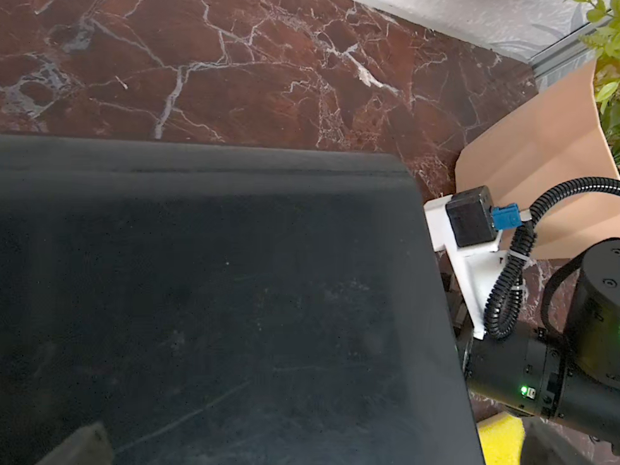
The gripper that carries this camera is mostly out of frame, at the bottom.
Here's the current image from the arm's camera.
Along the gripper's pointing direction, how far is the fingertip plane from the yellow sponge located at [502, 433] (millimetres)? 235 millimetres
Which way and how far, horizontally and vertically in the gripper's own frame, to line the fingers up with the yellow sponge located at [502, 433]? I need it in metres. right: 0.200 metres and down: 0.312 metres
